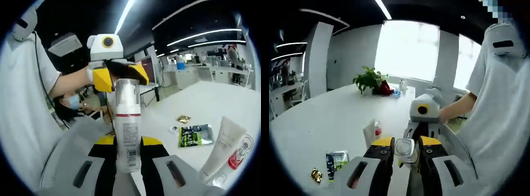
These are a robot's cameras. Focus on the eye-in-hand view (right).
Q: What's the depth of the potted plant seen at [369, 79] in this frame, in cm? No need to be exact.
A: 94 centimeters
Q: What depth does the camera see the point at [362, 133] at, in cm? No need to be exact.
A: 43 centimeters
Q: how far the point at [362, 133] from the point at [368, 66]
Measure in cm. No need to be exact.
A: 243 centimeters
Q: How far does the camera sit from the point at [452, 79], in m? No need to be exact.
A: 2.19 meters
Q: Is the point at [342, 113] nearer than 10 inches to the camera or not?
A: No
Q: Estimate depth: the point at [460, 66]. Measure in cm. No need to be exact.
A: 204 centimeters
